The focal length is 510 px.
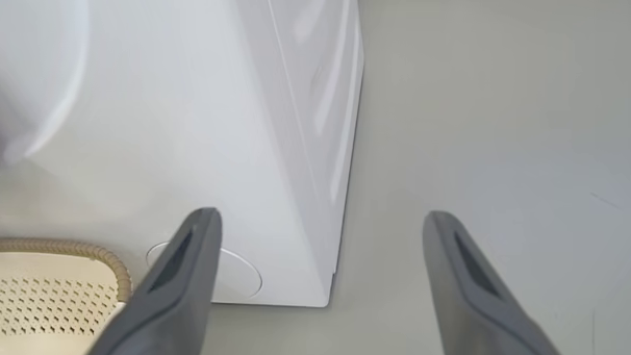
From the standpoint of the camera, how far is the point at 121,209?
1.294ft

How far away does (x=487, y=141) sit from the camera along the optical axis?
1.888 feet

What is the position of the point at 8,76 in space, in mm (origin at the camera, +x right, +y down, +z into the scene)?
(-203, -67, 329)

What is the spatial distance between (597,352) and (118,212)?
389 millimetres

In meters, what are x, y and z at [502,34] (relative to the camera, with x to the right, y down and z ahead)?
(0.258, -0.197, 0.696)

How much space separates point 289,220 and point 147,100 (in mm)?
133

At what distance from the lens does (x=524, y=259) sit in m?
0.47

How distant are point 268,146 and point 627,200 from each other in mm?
372

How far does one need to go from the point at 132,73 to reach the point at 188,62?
0.04 meters

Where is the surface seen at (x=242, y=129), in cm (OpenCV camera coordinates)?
(-4.4, -2.9, 31.0)

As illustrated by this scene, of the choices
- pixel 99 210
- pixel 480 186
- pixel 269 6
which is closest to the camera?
pixel 269 6

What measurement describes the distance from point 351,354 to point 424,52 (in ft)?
1.41

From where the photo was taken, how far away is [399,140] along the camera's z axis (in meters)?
0.60

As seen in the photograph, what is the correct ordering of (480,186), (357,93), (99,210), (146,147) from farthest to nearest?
(357,93) > (480,186) > (99,210) > (146,147)

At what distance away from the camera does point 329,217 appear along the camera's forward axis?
1.491ft

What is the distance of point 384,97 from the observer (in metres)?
0.66

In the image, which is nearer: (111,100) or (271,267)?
(111,100)

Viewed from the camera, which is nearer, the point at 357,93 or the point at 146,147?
the point at 146,147

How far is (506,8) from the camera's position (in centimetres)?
73.4

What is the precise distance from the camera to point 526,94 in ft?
2.01

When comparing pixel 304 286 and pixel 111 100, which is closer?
pixel 111 100

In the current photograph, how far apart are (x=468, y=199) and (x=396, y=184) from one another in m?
0.08

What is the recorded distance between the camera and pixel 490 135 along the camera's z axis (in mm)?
581
